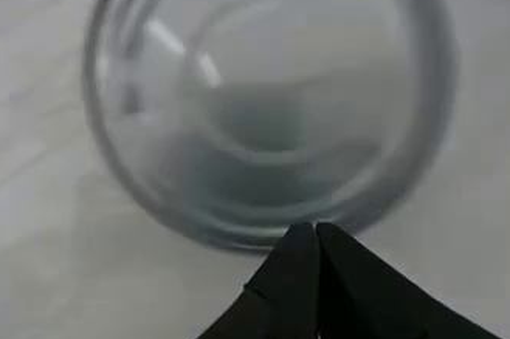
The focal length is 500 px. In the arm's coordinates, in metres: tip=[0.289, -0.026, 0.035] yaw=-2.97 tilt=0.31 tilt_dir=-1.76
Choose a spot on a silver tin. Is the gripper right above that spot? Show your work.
Silver tin: at (270, 62)
Going straight down, the gripper lands at: (280, 218)
Gap right in the picture ≈ -0.003 m
Gap up in the picture ≈ 0.045 m
Picture right, in the arm's axes = (cos(yaw), sin(yaw)) = (cos(-2.97), sin(-2.97)) = (-0.985, -0.171)
Picture up, in the arm's axes = (-sin(yaw), cos(yaw)) = (0.171, -0.985)
Move = gap right × picture right + gap up × picture up = -0.003 × (-0.985, -0.171) + 0.045 × (0.171, -0.985) = (0.011, -0.044) m
Goal = tip + move = (0.289, -0.026) + (0.011, -0.044) = (0.300, -0.070) m
Length of the move = √(0.011² + (-0.044)²) = 0.045 m
Lined up (within 0.02 m)? 0.045 ≥ 0.02, so no
